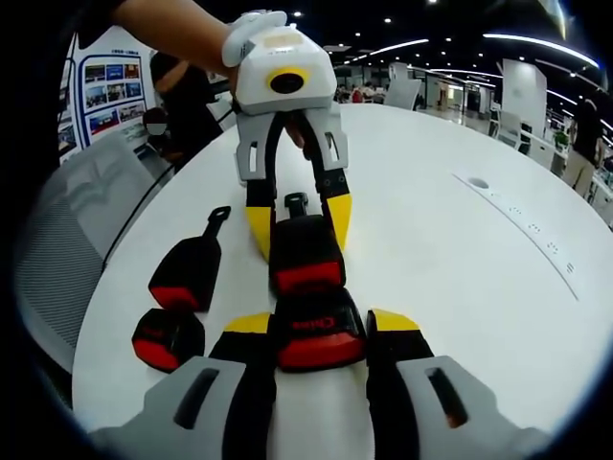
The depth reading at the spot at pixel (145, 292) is 6 inches.
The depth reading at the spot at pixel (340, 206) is 7 inches.
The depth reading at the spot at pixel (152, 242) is 8 inches.
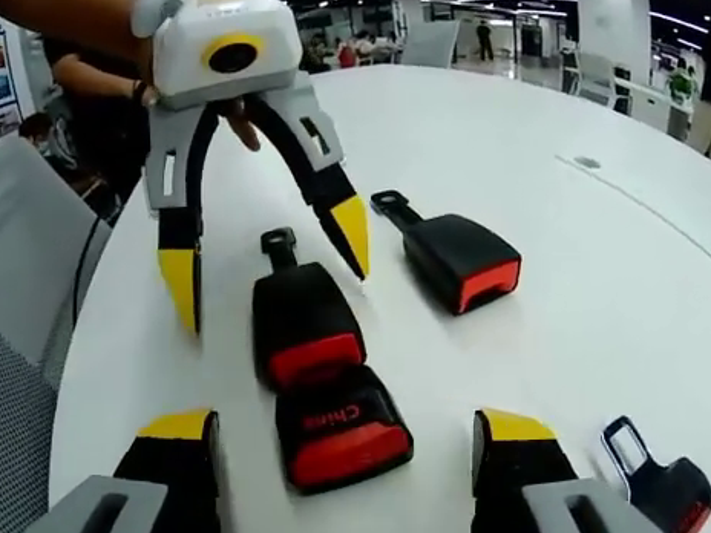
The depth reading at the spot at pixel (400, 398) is 6 inches.
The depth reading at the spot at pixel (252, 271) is 9 inches.
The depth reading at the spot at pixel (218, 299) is 8 inches.
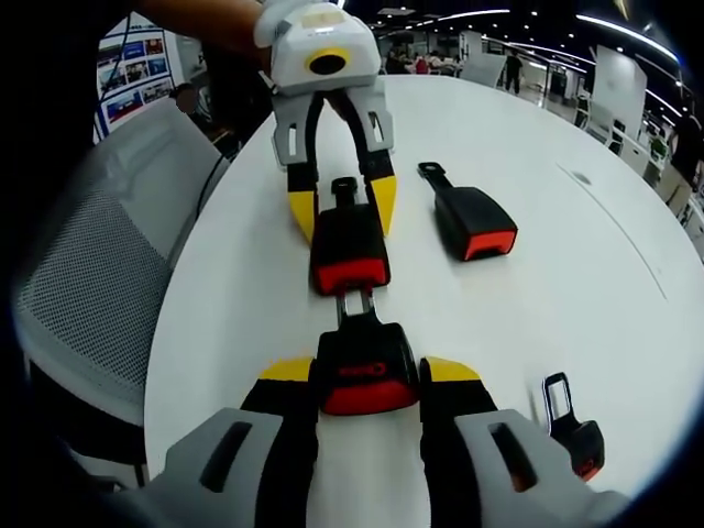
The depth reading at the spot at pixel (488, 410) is 2 inches.
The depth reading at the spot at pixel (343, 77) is 5 inches.
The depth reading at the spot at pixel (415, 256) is 7 inches.
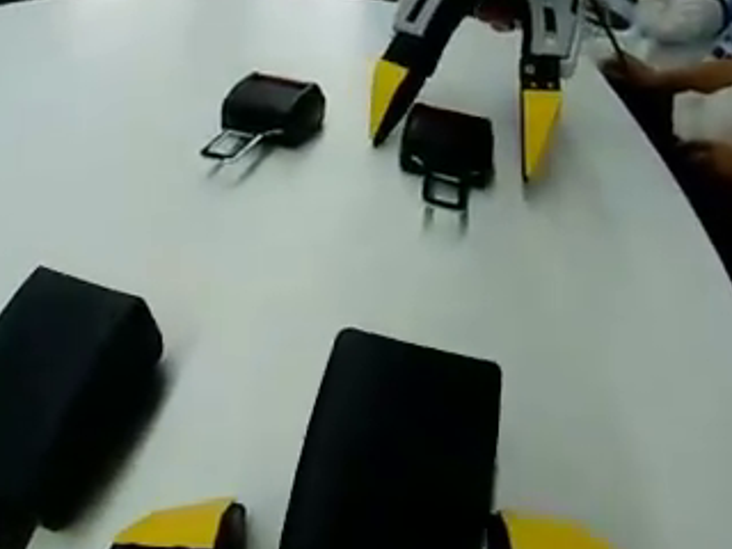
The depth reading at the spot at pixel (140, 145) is 10 inches.
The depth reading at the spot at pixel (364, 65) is 15 inches.
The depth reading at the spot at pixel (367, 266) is 8 inches.
